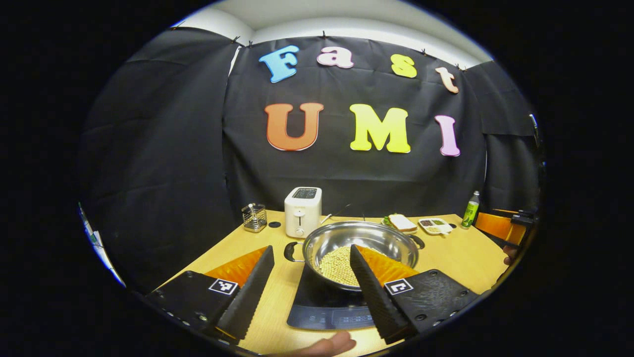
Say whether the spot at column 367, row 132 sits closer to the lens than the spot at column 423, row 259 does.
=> No.
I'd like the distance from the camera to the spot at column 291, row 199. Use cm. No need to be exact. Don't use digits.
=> Fifty-three centimetres.
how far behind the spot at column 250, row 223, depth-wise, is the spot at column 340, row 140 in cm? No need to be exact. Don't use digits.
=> Twenty-four centimetres.
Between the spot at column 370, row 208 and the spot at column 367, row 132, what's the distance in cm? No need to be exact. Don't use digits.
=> Forty-six centimetres.
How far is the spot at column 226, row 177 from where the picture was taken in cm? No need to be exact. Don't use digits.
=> Seventy-nine centimetres.
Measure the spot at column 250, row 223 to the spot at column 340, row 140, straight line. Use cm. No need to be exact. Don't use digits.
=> Sixty centimetres.
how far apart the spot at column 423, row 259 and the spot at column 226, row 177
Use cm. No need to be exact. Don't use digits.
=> Ninety-nine centimetres.
